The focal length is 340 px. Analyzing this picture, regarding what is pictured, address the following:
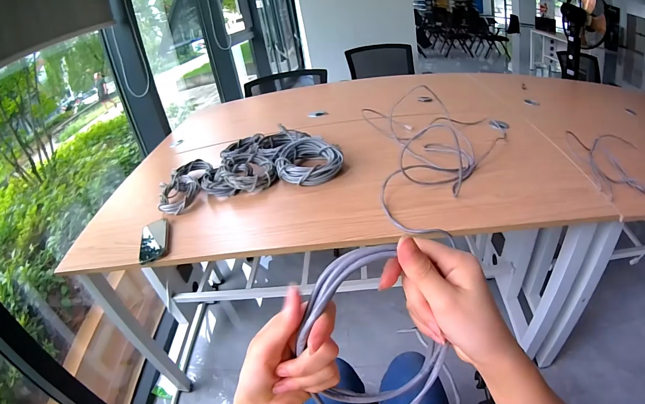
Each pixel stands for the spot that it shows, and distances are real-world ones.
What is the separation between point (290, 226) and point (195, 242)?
0.701ft

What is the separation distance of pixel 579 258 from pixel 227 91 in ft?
8.499

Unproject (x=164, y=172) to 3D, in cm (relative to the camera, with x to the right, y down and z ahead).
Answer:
(-63.8, -13.4, 127.8)

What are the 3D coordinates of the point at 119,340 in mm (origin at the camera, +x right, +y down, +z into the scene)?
(-931, 585, 1251)

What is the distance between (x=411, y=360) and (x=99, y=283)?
854 mm

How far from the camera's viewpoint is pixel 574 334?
96.4cm

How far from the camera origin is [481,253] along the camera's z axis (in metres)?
1.390

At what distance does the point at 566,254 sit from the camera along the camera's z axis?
27.02 inches

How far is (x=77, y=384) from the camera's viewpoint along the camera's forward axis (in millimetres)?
732

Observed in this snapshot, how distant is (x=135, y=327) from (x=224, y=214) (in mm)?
572

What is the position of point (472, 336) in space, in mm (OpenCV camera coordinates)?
(101, 88, 202)

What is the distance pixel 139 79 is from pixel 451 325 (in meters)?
1.564

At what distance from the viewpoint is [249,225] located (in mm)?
710

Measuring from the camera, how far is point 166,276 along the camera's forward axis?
114.9cm

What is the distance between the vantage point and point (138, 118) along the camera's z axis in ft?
4.551

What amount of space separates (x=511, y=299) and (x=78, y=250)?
1.436 meters

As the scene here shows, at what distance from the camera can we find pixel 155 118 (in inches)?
56.44

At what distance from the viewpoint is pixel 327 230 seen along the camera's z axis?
64.6cm
